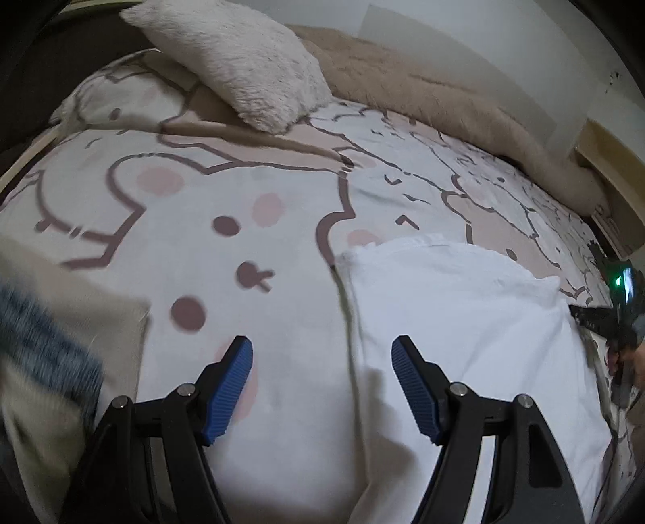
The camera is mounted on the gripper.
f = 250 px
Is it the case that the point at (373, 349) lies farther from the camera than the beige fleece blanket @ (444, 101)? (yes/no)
No.
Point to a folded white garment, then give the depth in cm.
(464, 323), 18.6 cm
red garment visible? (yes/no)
No.
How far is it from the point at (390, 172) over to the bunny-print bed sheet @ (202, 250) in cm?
28.0 cm.
